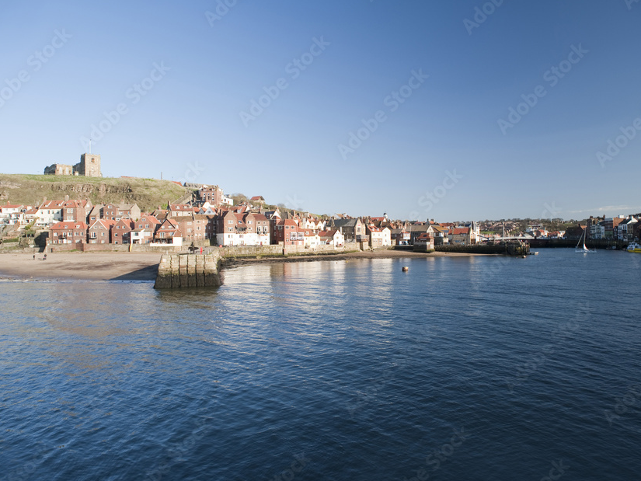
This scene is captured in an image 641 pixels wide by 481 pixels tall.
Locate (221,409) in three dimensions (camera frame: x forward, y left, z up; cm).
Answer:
(1537, 395, -674)

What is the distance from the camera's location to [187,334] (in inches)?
1048

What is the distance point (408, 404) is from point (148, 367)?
522 inches

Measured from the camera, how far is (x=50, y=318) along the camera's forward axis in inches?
1204

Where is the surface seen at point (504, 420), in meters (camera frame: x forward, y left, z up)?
(14.29, -6.93, -6.79)

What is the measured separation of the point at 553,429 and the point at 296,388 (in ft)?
33.4

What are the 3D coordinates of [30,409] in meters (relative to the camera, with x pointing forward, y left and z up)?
(15.33, 11.37, -6.65)

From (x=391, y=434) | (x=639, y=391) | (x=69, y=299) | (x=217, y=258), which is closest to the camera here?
(x=391, y=434)

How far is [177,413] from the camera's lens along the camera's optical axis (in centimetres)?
1508

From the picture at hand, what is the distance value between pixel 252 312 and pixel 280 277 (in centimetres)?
2720

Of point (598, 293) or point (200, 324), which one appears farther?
point (598, 293)

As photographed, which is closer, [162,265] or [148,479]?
[148,479]

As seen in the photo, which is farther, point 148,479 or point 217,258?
point 217,258

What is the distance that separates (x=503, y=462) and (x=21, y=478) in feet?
46.7

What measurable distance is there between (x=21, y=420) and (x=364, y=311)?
83.6ft

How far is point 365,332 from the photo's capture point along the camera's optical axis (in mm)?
27344

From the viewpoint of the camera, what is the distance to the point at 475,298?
135 ft

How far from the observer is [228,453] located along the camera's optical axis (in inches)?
488

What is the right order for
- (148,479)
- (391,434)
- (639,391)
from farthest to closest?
(639,391)
(391,434)
(148,479)

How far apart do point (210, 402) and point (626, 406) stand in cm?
1696

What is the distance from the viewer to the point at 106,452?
12.5 m

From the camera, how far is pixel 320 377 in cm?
1867

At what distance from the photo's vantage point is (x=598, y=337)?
25.2 meters
